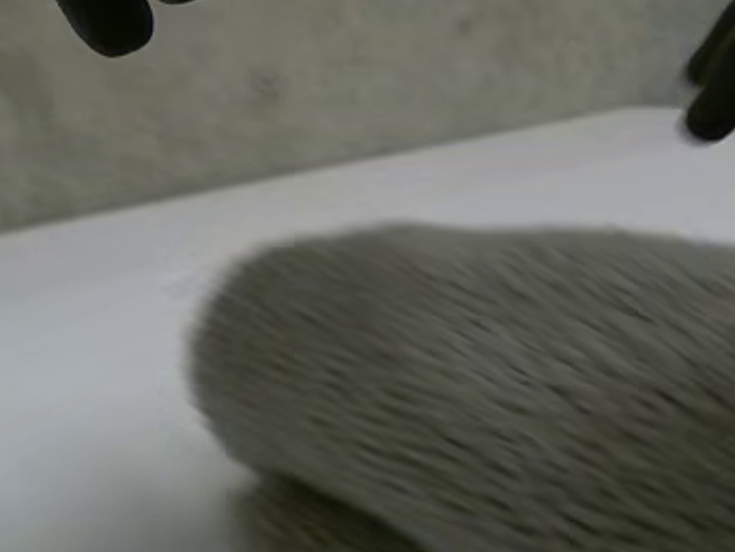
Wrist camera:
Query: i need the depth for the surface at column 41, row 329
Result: Estimated at 44.0 centimeters.
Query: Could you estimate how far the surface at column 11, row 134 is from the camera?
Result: Approximately 58.5 centimeters.
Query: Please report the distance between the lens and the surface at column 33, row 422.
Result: Estimated at 34.9 centimeters.
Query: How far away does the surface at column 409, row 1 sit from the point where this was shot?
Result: The camera is 71.8 centimeters from the surface at column 409, row 1.
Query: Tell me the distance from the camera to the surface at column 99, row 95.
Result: It's 60.6 centimeters away.
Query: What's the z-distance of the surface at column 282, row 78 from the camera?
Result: 67.6 centimeters or so.
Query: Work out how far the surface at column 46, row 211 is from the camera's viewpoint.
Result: Close to 60.8 centimeters.
